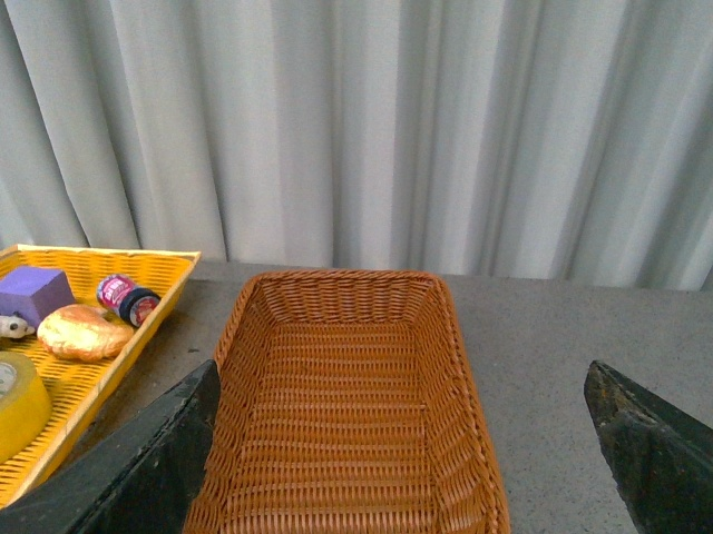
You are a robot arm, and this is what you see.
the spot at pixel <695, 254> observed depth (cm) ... 63.8
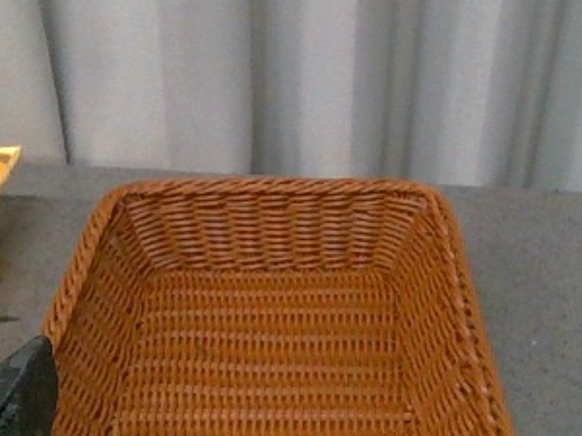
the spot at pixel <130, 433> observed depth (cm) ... 43.5
